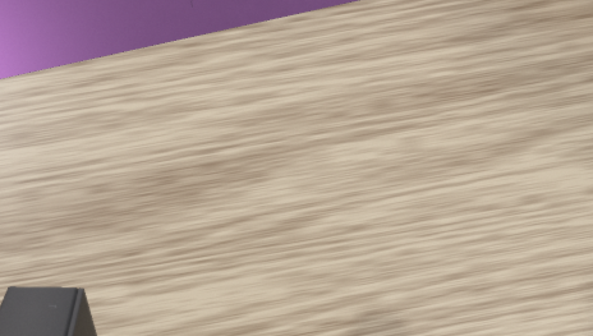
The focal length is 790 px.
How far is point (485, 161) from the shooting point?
250mm

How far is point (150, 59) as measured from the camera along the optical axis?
9.54 inches

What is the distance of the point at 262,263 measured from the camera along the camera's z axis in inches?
9.56

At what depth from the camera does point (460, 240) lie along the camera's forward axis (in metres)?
0.249

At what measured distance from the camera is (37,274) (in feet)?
0.776

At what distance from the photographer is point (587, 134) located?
0.254m
